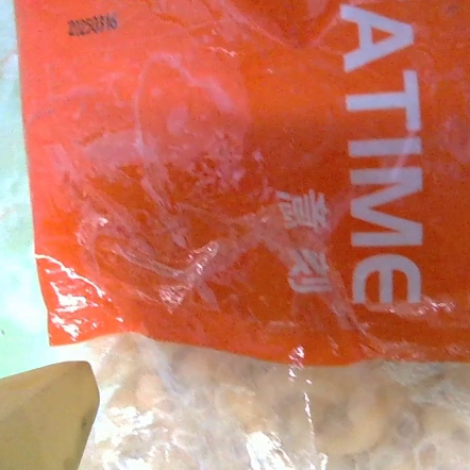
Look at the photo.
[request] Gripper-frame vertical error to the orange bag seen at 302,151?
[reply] Up by 4.6 centimeters.
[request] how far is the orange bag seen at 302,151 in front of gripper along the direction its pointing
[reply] 2.1 centimeters.
